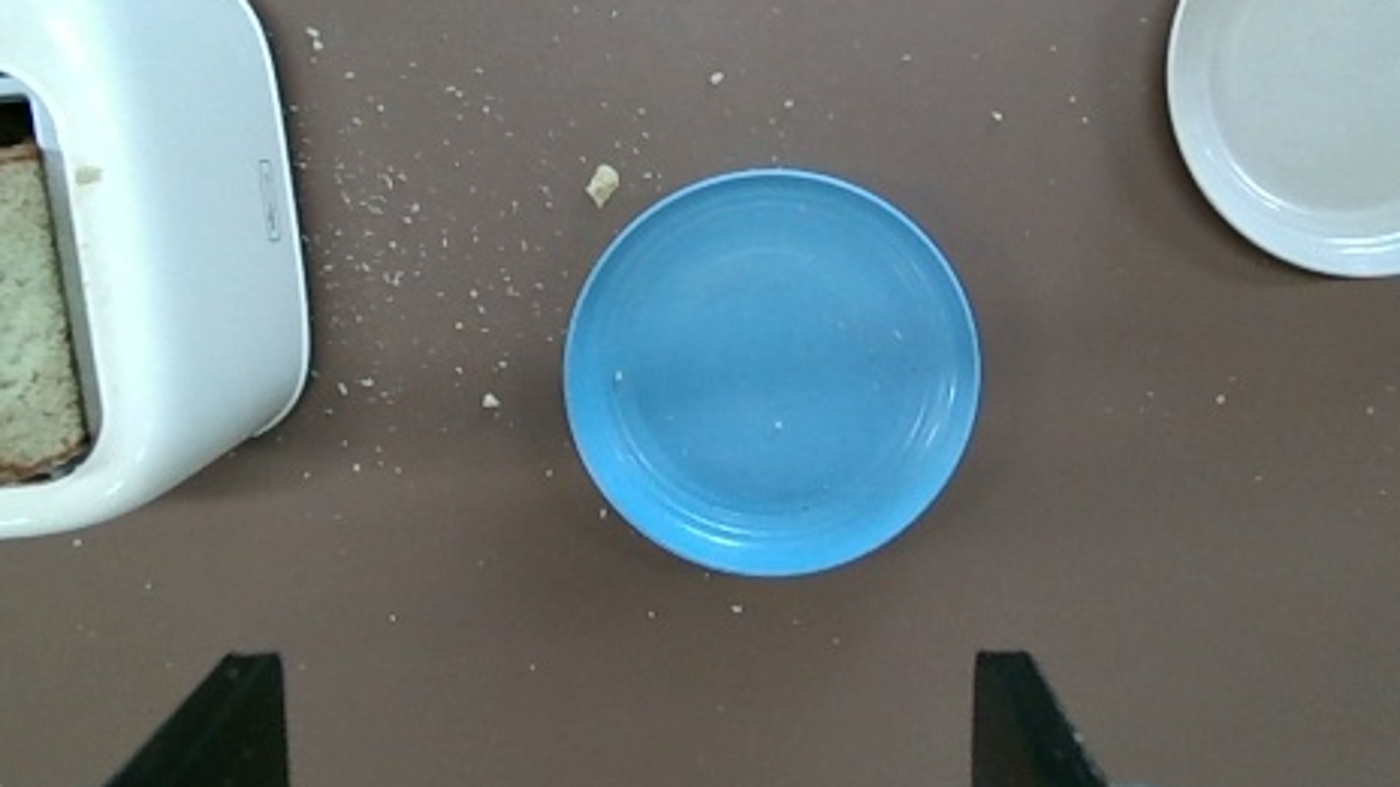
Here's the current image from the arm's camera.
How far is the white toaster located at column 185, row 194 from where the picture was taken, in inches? 17.6 inches
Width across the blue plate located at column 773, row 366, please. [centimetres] 19.9 centimetres
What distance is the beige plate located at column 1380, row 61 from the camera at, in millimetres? 545 millimetres
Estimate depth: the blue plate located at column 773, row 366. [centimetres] 57.5 centimetres
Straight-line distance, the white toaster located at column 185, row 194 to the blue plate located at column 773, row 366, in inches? 10.9 inches
